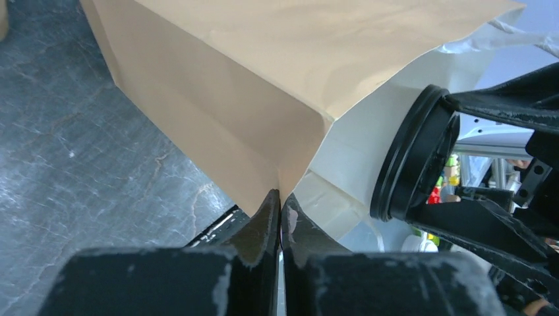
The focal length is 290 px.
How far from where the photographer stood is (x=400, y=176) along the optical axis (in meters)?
0.170

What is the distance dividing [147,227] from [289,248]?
30.2 centimetres

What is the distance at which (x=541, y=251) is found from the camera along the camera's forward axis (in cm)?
17.0

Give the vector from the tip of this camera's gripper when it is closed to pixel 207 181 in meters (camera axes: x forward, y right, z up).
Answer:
(0.221, -0.098, -0.011)

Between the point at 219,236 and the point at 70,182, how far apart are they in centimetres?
18.6

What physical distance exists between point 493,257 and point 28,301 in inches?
15.23

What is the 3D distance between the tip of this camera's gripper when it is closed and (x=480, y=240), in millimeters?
129

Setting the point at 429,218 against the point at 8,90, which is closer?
the point at 429,218

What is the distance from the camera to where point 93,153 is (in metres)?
0.287

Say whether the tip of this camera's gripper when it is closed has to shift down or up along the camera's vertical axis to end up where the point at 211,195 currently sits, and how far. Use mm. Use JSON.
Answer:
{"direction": "down", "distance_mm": 30}

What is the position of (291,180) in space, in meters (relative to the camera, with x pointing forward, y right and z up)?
(0.126, 0.003, -0.010)

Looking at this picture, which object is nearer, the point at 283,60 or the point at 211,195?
the point at 283,60

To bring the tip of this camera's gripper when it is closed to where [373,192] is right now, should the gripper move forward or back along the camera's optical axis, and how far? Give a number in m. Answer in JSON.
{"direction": "forward", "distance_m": 0.033}

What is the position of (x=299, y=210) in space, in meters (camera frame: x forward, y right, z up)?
(0.111, 0.006, -0.020)

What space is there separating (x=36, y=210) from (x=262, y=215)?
0.902 ft

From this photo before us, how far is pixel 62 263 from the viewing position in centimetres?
28.0

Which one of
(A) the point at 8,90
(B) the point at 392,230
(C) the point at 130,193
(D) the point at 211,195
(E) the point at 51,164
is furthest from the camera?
(B) the point at 392,230

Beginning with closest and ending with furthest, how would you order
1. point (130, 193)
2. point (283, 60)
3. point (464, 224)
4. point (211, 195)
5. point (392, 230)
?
point (283, 60), point (464, 224), point (130, 193), point (211, 195), point (392, 230)

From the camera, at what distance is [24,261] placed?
0.261 m

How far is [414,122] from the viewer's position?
16.1cm

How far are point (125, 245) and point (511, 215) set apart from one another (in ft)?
1.180

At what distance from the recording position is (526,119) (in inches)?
5.30

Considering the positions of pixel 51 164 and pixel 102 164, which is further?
pixel 102 164

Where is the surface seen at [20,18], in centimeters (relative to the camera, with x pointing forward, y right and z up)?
(24.3, -22.6, 12.1)

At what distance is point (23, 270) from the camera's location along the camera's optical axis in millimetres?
262

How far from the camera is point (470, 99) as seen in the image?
147 mm

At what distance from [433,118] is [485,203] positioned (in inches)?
3.68
